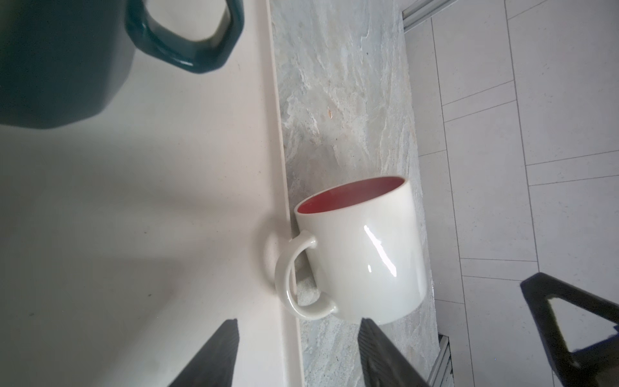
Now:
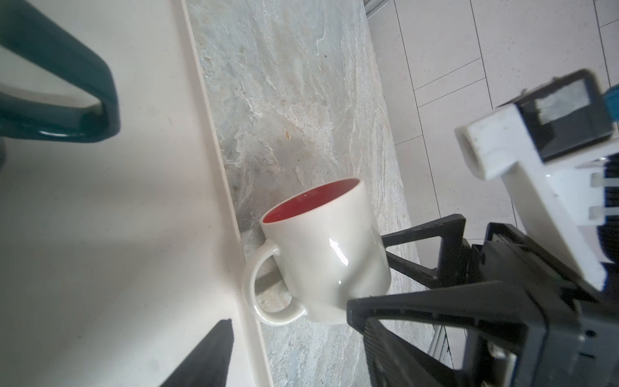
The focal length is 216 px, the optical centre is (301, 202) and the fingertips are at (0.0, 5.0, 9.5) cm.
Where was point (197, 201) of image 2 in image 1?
[251, 144]
